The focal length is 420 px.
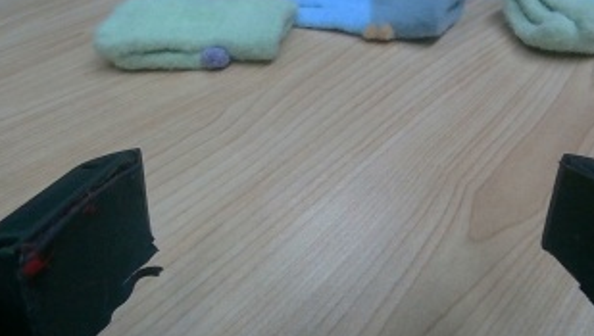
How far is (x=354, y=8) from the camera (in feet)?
0.877

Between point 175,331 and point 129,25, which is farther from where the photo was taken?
point 129,25

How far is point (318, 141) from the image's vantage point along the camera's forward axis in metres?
0.190

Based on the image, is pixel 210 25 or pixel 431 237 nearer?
pixel 431 237

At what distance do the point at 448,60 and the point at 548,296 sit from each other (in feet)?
0.479

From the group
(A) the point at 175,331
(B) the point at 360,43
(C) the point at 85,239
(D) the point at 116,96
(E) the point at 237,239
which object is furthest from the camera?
(B) the point at 360,43

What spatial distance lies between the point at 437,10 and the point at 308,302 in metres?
0.185

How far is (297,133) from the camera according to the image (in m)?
0.196

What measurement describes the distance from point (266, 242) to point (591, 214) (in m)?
0.102

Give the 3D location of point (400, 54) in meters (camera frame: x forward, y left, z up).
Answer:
(0.242, -0.061, 0.067)

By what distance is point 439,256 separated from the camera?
0.143 metres

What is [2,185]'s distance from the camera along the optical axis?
0.604 ft

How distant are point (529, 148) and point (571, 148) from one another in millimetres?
18

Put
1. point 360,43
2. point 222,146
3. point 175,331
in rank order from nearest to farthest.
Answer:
point 175,331, point 222,146, point 360,43

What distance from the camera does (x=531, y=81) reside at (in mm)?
213

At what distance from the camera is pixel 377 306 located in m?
0.132

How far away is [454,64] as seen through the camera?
0.755 feet

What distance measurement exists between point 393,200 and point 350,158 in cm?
2.9

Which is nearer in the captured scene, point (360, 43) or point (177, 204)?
point (177, 204)

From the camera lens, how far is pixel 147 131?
204 mm

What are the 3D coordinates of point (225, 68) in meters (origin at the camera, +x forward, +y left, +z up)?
(0.243, 0.041, 0.058)

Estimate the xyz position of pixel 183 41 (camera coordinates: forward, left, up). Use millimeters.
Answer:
(237, 65, 73)

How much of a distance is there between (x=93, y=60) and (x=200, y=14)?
74 millimetres
